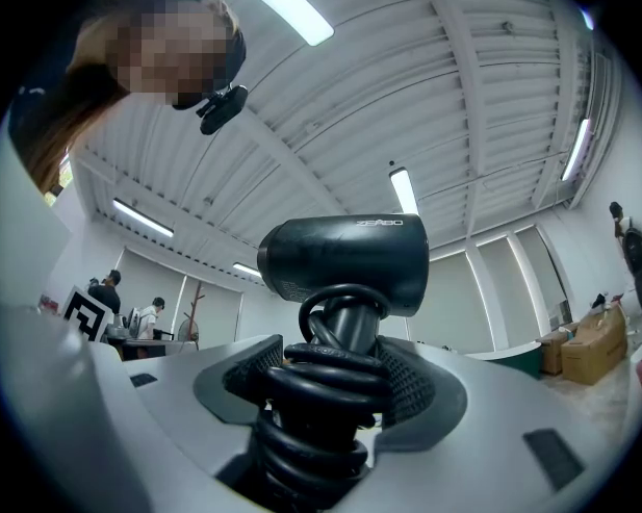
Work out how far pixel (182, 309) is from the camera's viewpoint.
About 391.9 centimetres.

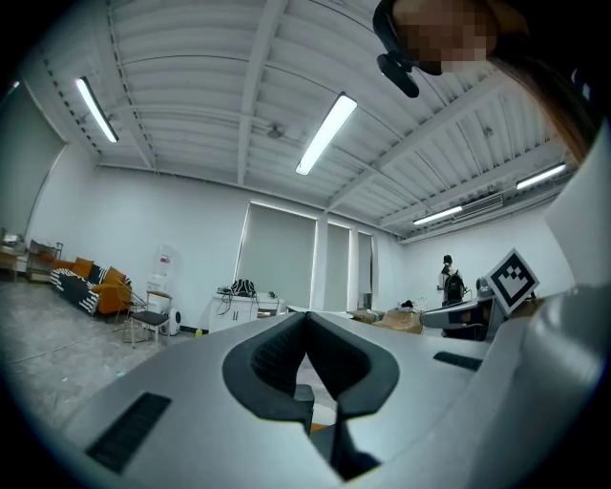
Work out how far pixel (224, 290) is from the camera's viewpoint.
About 208.2 centimetres.

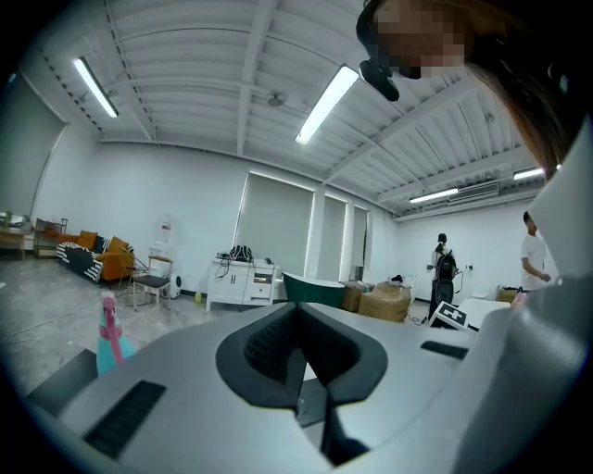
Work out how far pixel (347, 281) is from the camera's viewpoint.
About 335.2 centimetres.

